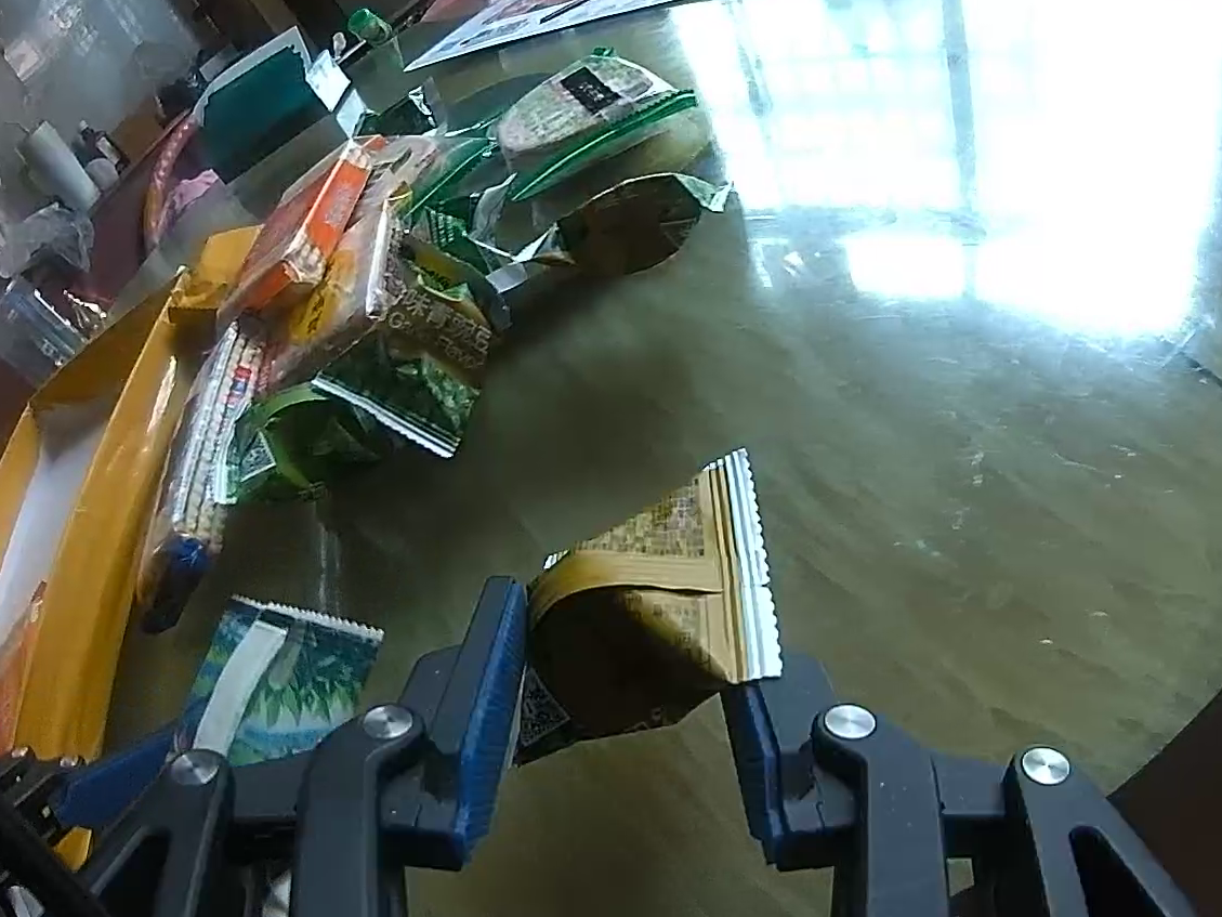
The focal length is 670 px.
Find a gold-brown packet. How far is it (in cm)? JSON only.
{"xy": [658, 612], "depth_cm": 10.0}
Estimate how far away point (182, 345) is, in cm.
28.4
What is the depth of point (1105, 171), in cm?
18.4
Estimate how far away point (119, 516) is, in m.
0.223
